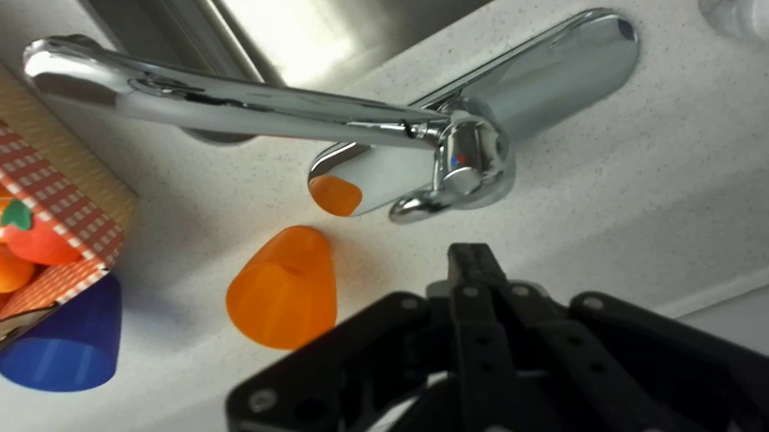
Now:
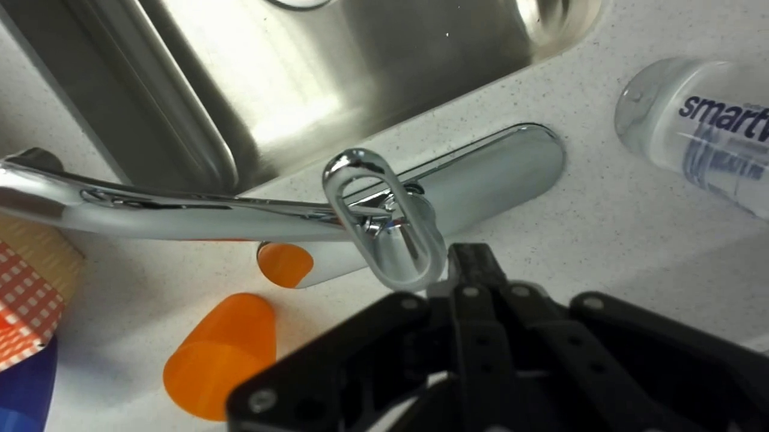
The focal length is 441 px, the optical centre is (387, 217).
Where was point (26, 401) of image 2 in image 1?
[96, 337]
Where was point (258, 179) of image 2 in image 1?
hidden
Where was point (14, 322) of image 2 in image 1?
[76, 245]
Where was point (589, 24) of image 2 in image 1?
out of view
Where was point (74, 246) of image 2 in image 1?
[128, 185]
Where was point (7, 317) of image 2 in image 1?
[70, 240]
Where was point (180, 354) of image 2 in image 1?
[240, 280]
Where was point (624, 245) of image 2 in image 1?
[709, 147]
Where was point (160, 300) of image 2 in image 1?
[215, 238]
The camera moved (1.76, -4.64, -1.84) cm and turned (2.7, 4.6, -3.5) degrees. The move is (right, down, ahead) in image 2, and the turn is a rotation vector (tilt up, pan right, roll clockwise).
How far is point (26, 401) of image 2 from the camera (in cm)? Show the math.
Match in image 1: (96, 337)
Lens distortion: small
With the camera's turn undone = (96, 337) rotated by (-2.7, -4.6, 3.5) degrees = (30, 347)
Shift in y = 347 − 401 = -54 px
Pixels from centre = 347 − 217 = 130 px
Depth = (focal length × move down − pixels from centre × move ahead) / shift = (441 × (-4.64) − 130 × (-1.84)) / (-54) = (-2046.24 − (-239.2)) / (-54) = -1807.04 / (-54) = 33.5 cm
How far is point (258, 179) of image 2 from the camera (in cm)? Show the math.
Match in image 1: hidden, so can't triangulate
Depth by eye ≈ 46.1 cm
